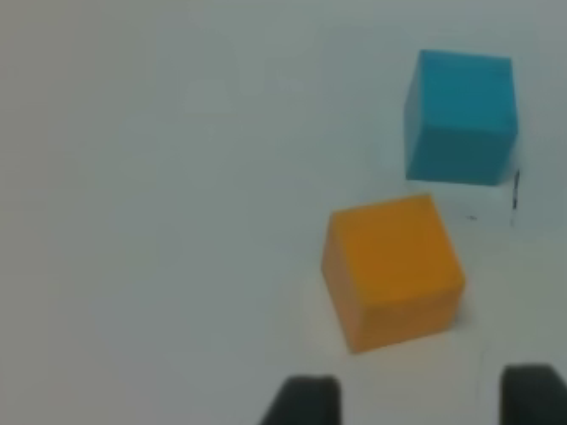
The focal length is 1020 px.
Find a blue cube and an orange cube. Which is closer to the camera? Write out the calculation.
Blue cube: at (459, 114), depth ≈ 41.5 cm
Orange cube: at (394, 272), depth ≈ 36.7 cm
Comparison: 36.7 < 41.5
Closer: orange cube
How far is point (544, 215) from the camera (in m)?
0.440
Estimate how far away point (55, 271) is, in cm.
39.3
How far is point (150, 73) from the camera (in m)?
0.462
